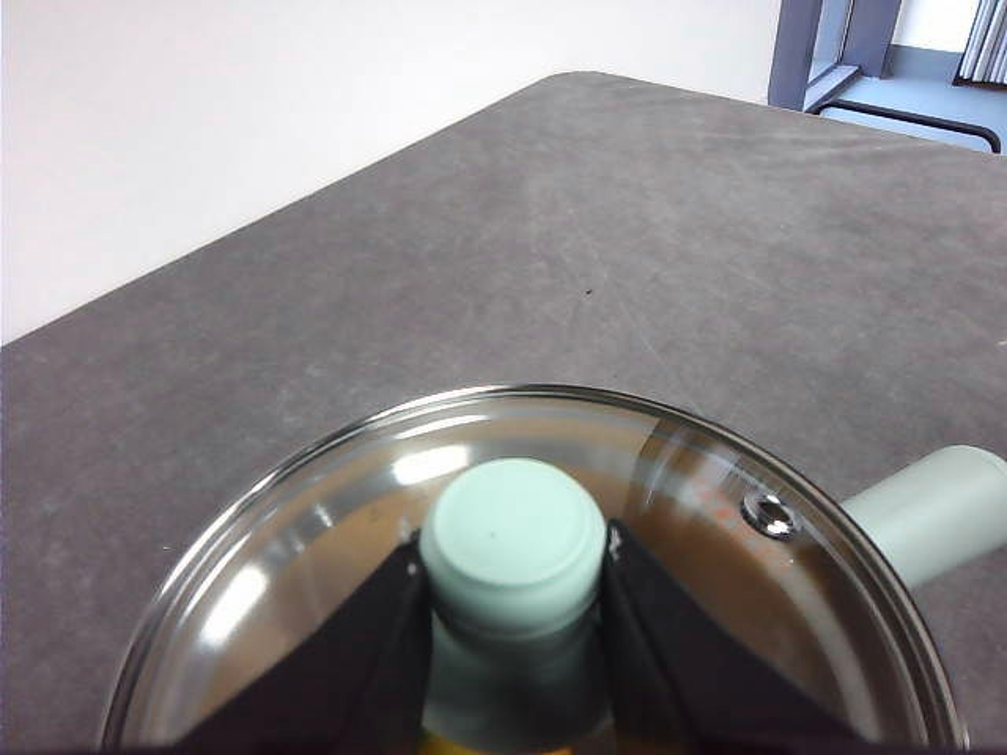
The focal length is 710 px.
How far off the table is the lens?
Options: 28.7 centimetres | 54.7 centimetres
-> 28.7 centimetres
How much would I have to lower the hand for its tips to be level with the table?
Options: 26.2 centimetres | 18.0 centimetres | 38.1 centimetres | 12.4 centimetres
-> 18.0 centimetres
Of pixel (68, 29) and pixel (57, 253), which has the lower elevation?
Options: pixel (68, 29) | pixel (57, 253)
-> pixel (57, 253)
